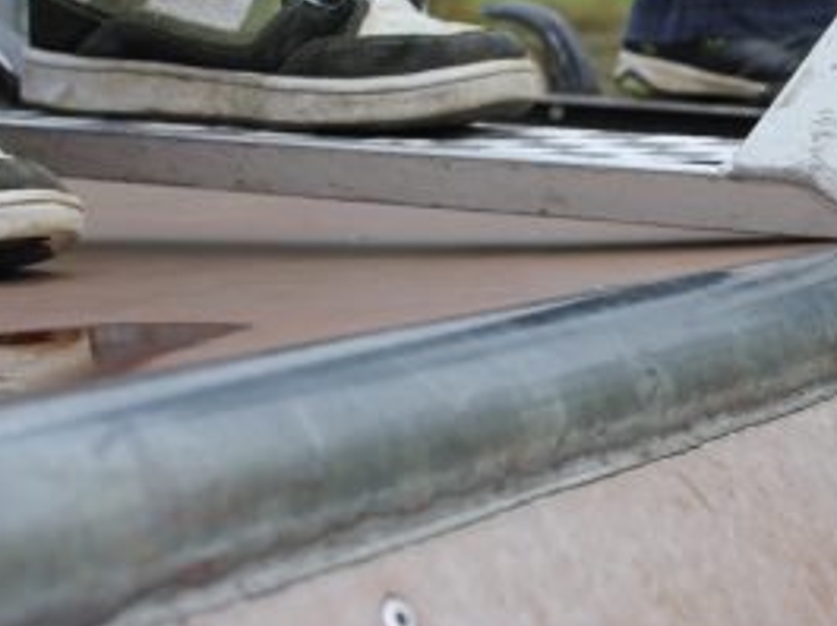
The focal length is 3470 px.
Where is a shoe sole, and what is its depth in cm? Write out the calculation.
Position in the image: (282, 96)
Endpoints: (23, 90), (535, 96)
Apparent size = sqrt((535 - 23)^2 + (96 - 90)^2) = 512 px
True size: about 22.1 cm
Distance = focal length * true size / apparent size = 3470 * 22.1 / 512 = 149.8 cm
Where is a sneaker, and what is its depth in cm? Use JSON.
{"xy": [251, 23], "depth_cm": 149.0}
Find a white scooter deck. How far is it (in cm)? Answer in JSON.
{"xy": [440, 169], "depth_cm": 145.6}
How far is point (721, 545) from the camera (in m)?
1.093
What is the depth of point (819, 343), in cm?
120.1
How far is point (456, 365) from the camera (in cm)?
102.0
